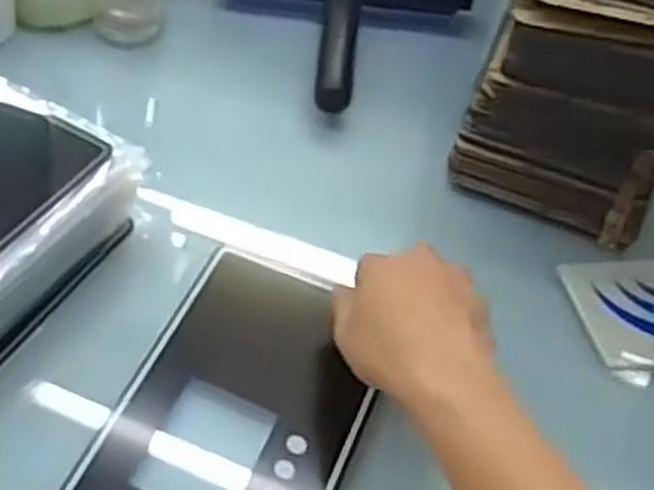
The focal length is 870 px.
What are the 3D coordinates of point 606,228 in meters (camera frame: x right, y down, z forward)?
(0.178, -0.011, 0.649)

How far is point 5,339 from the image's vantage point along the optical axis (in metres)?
0.491

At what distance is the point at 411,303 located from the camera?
47.3 centimetres

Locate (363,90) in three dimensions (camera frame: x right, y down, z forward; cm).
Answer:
(2.9, -15.0, 87.4)

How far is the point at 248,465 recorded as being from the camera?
486mm

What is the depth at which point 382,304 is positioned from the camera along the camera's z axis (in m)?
0.478

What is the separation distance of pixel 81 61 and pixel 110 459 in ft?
1.380

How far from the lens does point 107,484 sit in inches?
18.07

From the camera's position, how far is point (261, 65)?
33.29 inches

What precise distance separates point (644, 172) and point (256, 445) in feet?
1.044

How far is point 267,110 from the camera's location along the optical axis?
0.874 meters

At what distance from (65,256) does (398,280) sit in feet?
0.638

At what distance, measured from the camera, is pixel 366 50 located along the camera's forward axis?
2.812ft

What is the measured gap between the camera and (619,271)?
0.621 meters

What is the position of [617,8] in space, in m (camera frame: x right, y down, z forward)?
(0.153, -0.131, 0.534)
